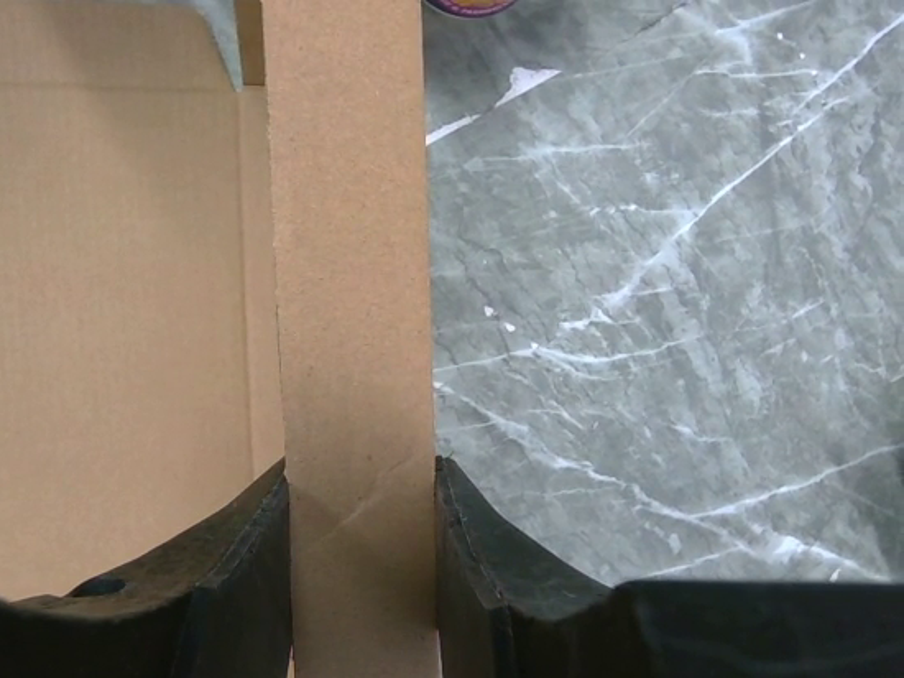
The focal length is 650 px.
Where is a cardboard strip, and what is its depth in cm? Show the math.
Position in the image: (342, 61)
Endpoints: (282, 397), (429, 391)
Span in pixels = √((429 − 282)² + (397 − 391)²) = 147 px
Real span ≈ 2.8 cm
Depth = focal length × real span / span in pixels = 650 × 2.8 / 147 = 12.4 cm
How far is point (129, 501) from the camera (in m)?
0.244
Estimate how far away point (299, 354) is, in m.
0.120
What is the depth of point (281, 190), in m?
0.116
